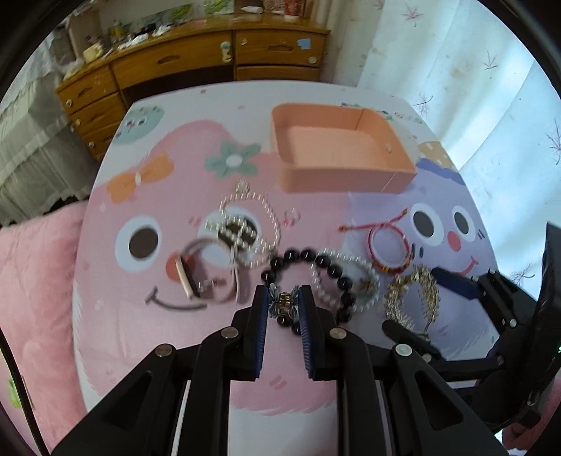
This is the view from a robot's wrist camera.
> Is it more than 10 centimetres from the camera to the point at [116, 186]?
Yes.
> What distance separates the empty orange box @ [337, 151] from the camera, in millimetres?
About 282 millimetres.
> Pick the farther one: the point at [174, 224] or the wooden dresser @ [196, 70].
The wooden dresser @ [196, 70].
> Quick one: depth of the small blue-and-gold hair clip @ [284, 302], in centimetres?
About 12.5 centimetres.
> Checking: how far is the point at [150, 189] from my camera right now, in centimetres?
About 23.9 centimetres.
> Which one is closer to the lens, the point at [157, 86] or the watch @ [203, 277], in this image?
The watch @ [203, 277].
